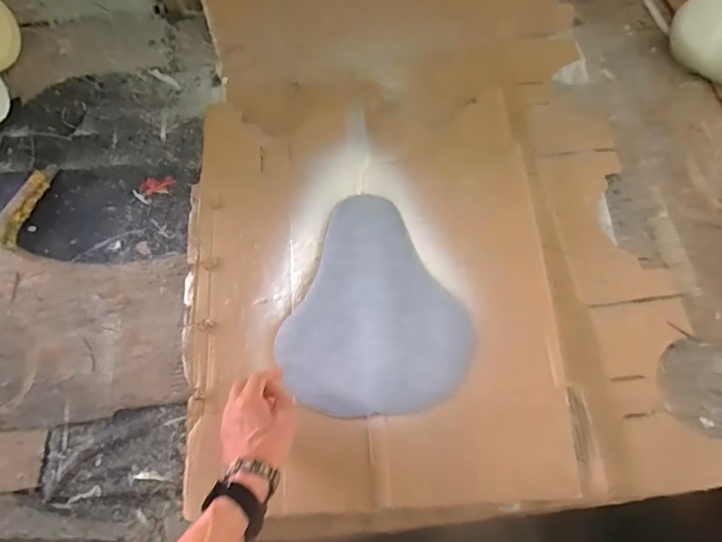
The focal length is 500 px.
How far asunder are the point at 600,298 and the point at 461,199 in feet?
0.767

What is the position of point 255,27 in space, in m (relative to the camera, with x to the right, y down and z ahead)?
(-0.170, -0.394, 0.810)

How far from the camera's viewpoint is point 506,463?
0.581m

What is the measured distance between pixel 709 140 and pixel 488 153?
0.382m

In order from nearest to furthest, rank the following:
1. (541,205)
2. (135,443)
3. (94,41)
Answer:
1. (135,443)
2. (541,205)
3. (94,41)

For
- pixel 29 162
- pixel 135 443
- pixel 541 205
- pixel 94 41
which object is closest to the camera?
pixel 135 443

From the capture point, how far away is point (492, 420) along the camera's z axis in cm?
59.9

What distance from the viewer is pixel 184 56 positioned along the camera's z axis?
0.880m

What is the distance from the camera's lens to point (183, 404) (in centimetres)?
67.4

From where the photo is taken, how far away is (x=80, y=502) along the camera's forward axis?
636 millimetres

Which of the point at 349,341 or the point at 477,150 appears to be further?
the point at 477,150

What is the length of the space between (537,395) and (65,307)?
0.651 metres

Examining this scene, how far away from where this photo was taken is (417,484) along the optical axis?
59.2 centimetres

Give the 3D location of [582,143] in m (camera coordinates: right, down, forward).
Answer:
(0.345, -0.198, 0.780)

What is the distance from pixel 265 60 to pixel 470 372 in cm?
60.2

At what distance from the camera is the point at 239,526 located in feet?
1.498

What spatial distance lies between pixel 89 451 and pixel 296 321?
0.316 metres

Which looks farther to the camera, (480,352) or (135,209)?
(135,209)

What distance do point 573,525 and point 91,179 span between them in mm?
1360

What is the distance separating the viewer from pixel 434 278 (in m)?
0.684

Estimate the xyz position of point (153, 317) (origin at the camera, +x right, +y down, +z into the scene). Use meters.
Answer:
(-0.293, 0.065, 0.709)

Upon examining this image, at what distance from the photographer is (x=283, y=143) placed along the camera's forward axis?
78.8 cm

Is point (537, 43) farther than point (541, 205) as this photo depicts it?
Yes
